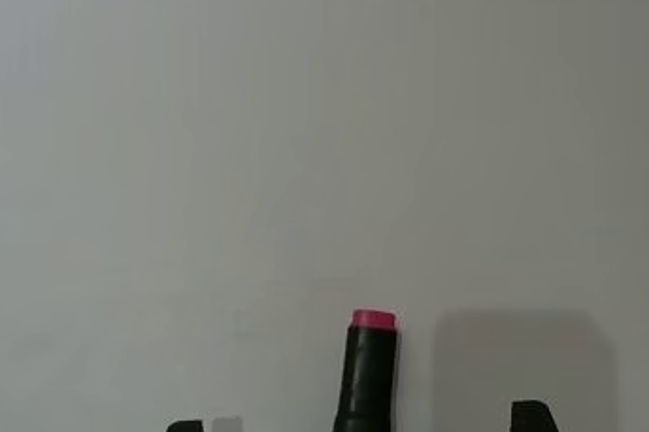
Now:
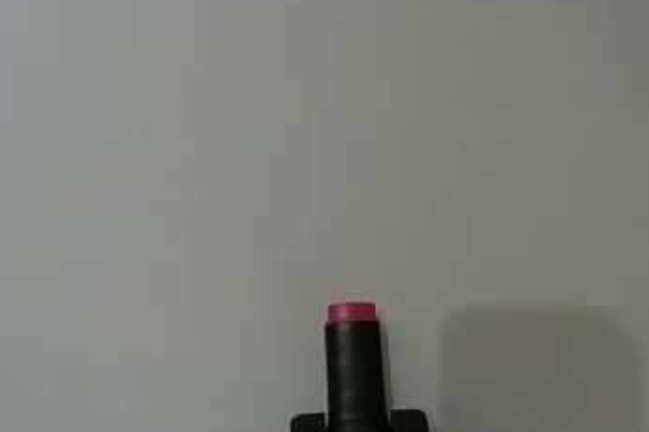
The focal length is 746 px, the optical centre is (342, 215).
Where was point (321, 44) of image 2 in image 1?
[314, 86]
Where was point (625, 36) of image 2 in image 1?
[582, 82]
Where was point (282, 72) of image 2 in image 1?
[279, 111]
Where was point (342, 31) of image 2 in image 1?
[332, 75]
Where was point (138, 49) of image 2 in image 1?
[152, 90]
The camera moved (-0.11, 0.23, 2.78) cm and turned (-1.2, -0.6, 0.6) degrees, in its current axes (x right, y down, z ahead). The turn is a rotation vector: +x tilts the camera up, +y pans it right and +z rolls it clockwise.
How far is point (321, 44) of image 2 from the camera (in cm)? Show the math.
Match in image 1: (314, 86)
Lens distortion: small
With the camera's turn undone = (314, 86) rotated by (1.2, 0.6, -0.6) degrees = (320, 70)
Disparity in y = 70 - 44 = 26 px
Pixels from centre = 70 - 215 = -145 px
Depth = (focal length · move down - pixels from centre · move ahead) / disparity = (746 · 0.23 - (-145) · 2.78) / 26 = (171.58 - (-403.1)) / 26 = 574.68 / 26 = 22.1 cm
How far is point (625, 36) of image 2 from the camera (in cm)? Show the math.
Match in image 1: (582, 82)
Lens distortion: small
With the camera's turn undone = (582, 82) rotated by (1.2, 0.6, -0.6) degrees = (590, 63)
Disparity in x = 590 - 625 = -35 px
Pixels from centre = 590 - 342 = 248 px
Depth = (focal length · move right - pixels from centre · move ahead) / disparity = (746 · (-0.11) - 248 · 2.78) / (-35) = (-82.06 - 689.44) / (-35) = -771.5 / (-35) = 22.0 cm
